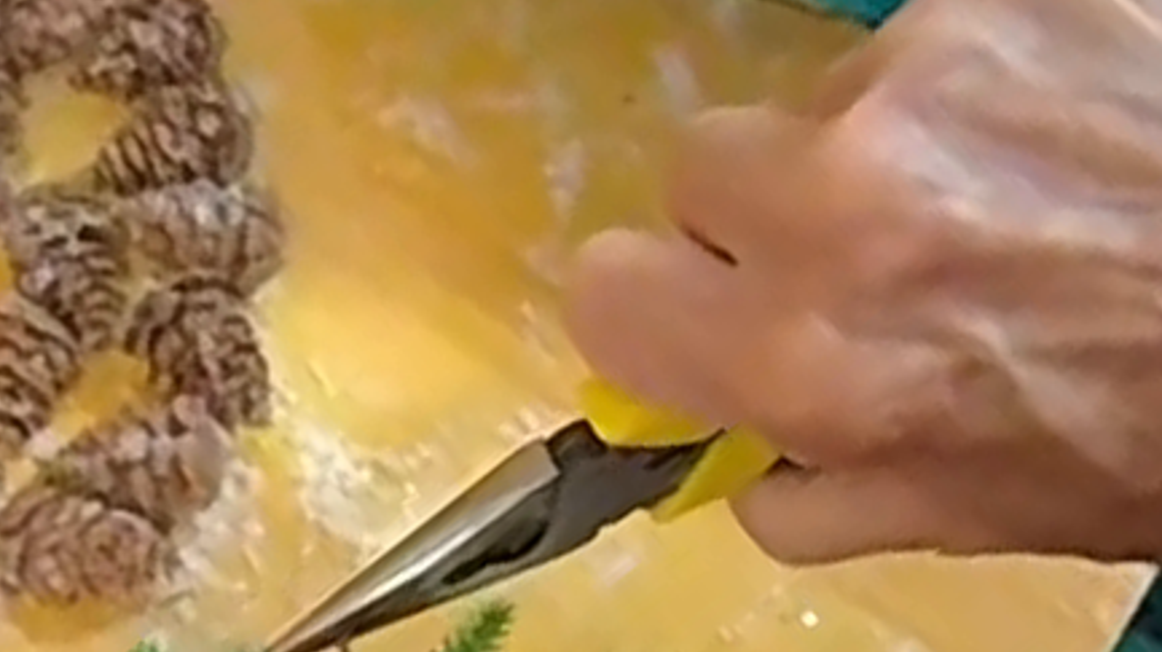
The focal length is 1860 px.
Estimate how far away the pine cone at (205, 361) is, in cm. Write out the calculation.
Edges: (215, 277), (215, 418)
Real size ≈ 2.9 cm
Size in the image = 418 − 277 = 141 px
Distance = focal length × real size / size in the image = 1860 × 2.9 / 141 = 38.3 cm
